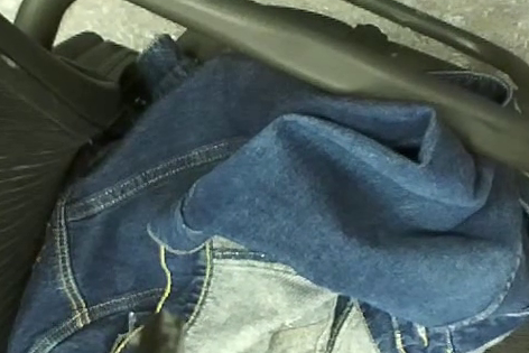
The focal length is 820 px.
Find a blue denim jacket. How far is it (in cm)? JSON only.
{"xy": [291, 213], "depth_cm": 45.2}
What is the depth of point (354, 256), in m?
0.453
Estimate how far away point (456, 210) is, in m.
0.480
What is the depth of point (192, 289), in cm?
60.6
